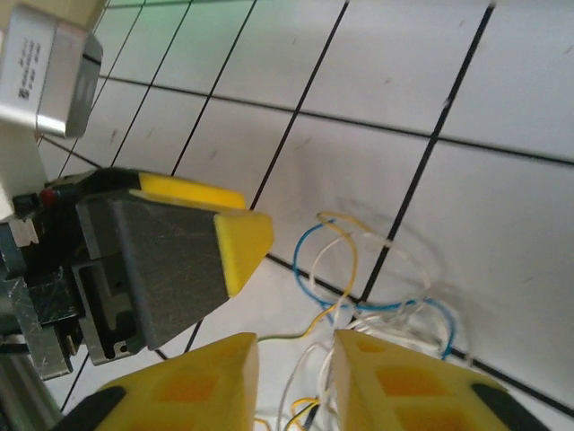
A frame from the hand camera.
Query: Work out whether the spot at pixel column 465, row 169 or the spot at pixel column 28, row 284 is the more distant one.
Result: The spot at pixel column 465, row 169.
Query: Give an estimate of the distance between the spot at pixel column 465, row 169 and the spot at pixel column 449, row 275. No need to be exact. Write numbers in words.
Result: Fifty-six millimetres.
Query: Compute the depth of the spot at pixel column 449, row 275 in camera coordinates. No need to be exact. Write numbers in words.
Result: One hundred seventy-three millimetres.
Query: I want to know how far the spot at pixel column 355, row 126 is from the camera. No need to be exact. Write numbers in words.
Result: Two hundred twenty-four millimetres.
